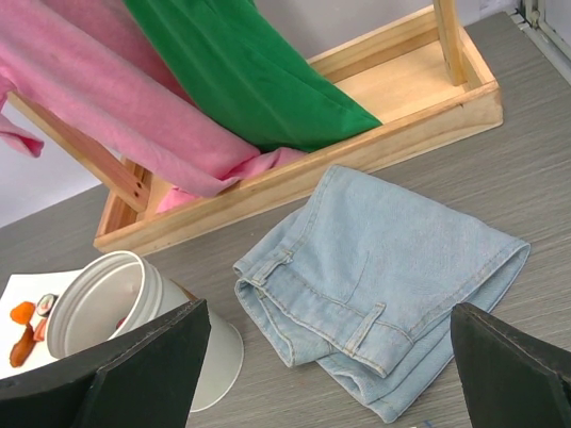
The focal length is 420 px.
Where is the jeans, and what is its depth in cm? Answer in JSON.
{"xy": [382, 266], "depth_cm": 42.7}
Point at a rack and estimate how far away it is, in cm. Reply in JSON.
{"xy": [319, 160], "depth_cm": 50.6}
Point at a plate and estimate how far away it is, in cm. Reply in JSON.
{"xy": [15, 290], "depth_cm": 66.3}
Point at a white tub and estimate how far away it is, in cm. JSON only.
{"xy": [100, 303], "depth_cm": 40.5}
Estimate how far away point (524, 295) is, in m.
0.373
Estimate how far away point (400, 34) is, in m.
0.610
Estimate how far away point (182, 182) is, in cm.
46.1
